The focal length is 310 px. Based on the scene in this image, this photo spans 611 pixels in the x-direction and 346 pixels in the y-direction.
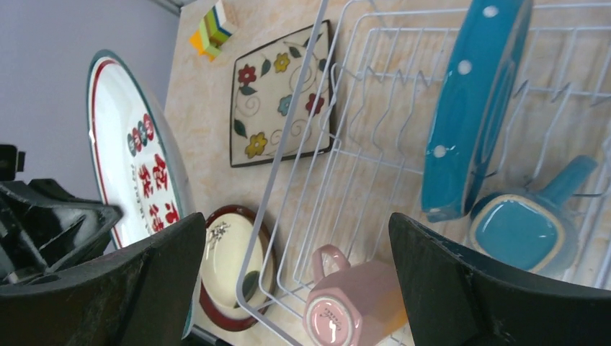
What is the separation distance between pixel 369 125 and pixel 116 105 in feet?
0.994

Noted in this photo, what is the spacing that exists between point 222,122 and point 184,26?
329 millimetres

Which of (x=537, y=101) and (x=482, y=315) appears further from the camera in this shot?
(x=537, y=101)

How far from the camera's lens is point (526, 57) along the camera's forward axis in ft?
1.089

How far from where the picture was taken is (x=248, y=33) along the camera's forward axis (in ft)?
2.002

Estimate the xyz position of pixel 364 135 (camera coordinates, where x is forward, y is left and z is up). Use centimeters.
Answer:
(43.1, -8.2, 5.5)

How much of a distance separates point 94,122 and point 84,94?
52.8 centimetres

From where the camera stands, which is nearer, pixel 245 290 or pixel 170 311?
pixel 170 311

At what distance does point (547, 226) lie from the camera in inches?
7.90

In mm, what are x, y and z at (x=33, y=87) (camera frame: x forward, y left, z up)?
(601, 532, 171)

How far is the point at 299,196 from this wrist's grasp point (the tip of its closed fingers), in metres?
0.332

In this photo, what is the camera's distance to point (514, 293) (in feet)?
0.201

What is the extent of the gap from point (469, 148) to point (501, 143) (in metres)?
0.189

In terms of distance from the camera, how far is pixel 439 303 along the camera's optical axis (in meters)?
0.095

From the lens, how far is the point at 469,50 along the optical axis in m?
0.173

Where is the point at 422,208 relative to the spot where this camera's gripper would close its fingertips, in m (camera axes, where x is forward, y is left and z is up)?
(0.076, -0.089, -0.004)

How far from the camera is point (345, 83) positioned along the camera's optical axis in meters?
0.461

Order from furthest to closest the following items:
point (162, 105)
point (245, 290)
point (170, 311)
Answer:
point (162, 105)
point (245, 290)
point (170, 311)

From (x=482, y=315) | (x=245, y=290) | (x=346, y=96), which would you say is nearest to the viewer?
(x=482, y=315)

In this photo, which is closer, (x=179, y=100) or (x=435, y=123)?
(x=435, y=123)

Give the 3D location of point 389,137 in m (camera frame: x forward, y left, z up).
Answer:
(0.410, -0.110, 0.050)

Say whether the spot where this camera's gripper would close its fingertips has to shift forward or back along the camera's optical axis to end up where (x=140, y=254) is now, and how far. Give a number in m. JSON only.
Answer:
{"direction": "back", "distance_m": 0.059}

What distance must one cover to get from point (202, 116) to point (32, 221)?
409 millimetres

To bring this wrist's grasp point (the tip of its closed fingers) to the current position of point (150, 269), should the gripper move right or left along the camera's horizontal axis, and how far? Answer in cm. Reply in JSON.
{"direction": "left", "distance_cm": 4.2}

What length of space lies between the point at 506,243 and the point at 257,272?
0.365 m

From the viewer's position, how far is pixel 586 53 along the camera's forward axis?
0.303 meters

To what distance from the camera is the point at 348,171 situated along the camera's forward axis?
43.8 cm
